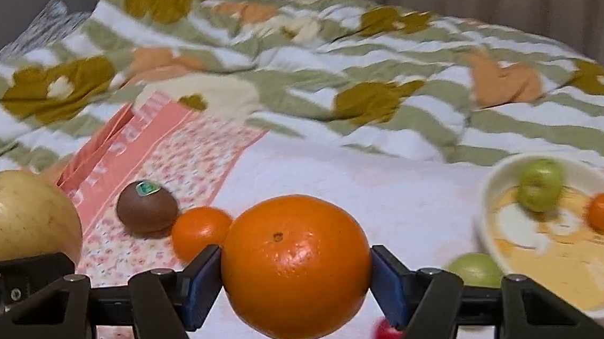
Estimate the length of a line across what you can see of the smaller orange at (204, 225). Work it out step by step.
Actual span: about 5.6 cm
Opposite edges: (171, 246), (227, 213)
Span in pixels = sqrt((227 - 171)^2 + (246 - 213)^2) = 65 px
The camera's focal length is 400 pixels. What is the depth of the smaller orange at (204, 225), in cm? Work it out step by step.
Depth = focal length * actual span / span in pixels = 400 * 5.6 / 65 = 34.5 cm
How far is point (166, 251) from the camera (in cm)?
35.3
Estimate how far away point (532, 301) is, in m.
0.077
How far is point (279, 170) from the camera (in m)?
0.429
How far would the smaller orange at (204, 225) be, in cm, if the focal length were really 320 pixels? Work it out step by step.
Depth = focal length * actual span / span in pixels = 320 * 5.6 / 65 = 27.6 cm
